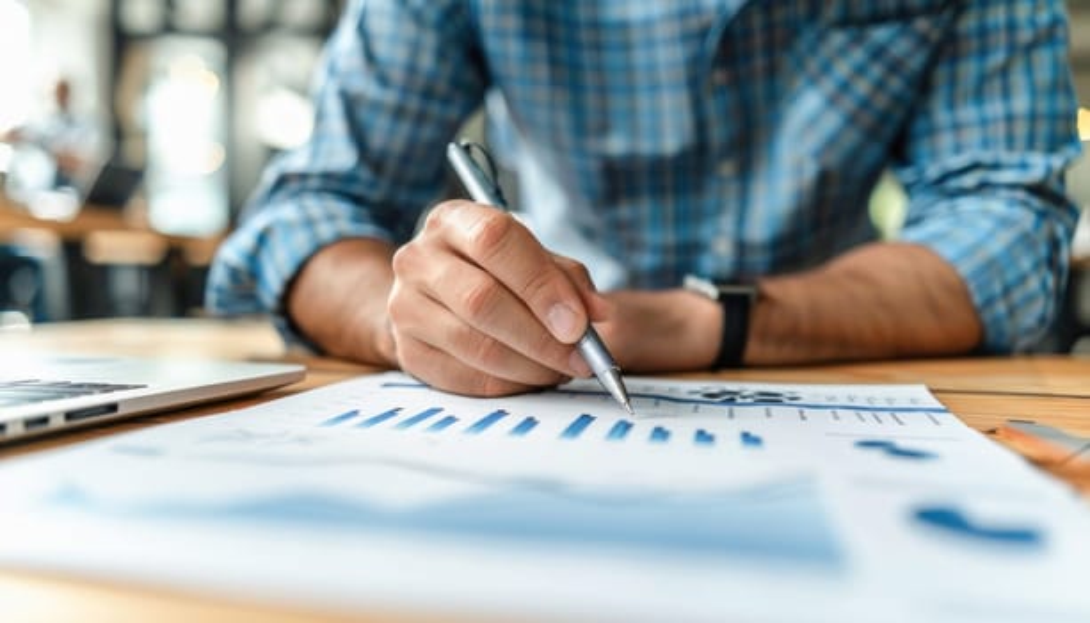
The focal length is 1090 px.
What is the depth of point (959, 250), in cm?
62.1
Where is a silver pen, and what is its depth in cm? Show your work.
Position in the image: (496, 200)
Edge pixels: (450, 143), (632, 413)
Apparent size = √((632 - 450)² + (413 - 143)²) = 326 px
Physical size ≈ 14.4 cm
Distance from the camera = focal length · physical size / apparent size = 1090 · 14.4 / 326 = 48.1 cm
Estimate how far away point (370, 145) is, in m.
0.707
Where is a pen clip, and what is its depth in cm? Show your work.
Position in the image: (484, 173)
Edge pixels: (466, 139), (505, 203)
Apparent size = √((505 - 466)² + (203 - 139)²) = 75 px
Physical size ≈ 3.4 cm
Distance from the camera = focal length · physical size / apparent size = 1090 · 3.4 / 75 = 49.4 cm
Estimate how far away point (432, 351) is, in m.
0.453
